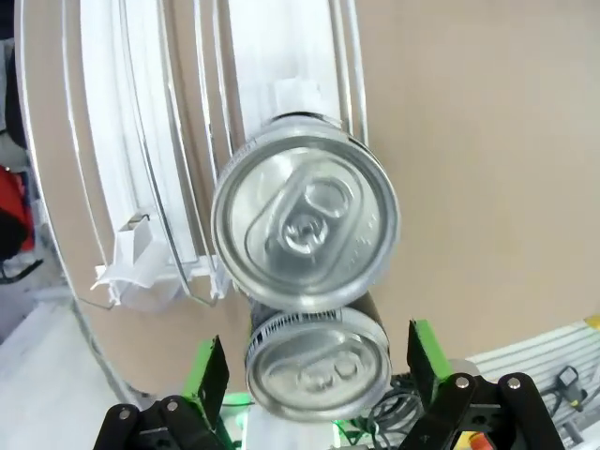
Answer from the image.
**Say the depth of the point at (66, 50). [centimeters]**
18.5 centimeters from the camera.

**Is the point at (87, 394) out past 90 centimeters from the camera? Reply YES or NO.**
YES.

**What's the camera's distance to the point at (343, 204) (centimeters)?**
Roughly 9.4 centimeters from the viewpoint.

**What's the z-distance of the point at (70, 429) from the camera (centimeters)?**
Looks like 109.5 centimeters.

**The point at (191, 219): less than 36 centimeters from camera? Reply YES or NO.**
YES.

